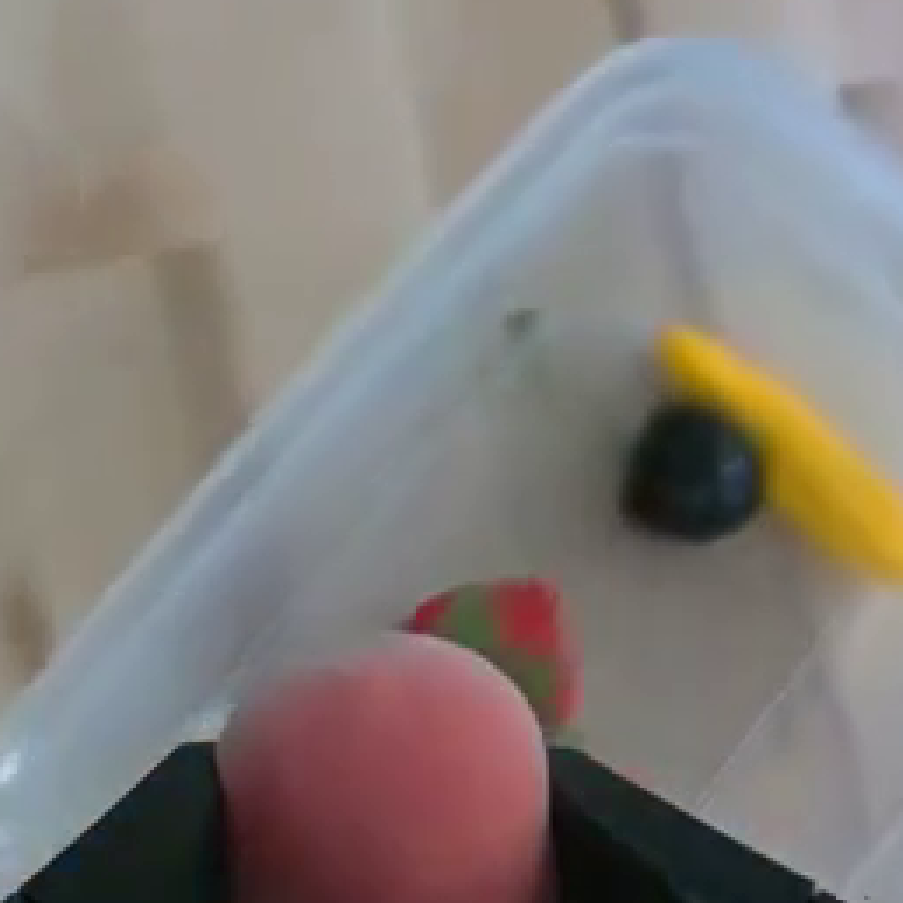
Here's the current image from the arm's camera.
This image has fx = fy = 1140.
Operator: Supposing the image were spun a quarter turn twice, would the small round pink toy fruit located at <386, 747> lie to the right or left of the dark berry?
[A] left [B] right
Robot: [B]
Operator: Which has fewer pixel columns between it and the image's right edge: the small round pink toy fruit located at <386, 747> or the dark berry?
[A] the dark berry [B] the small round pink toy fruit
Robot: [A]
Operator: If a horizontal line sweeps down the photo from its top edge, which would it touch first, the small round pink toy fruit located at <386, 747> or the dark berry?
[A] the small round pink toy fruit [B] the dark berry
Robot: [B]
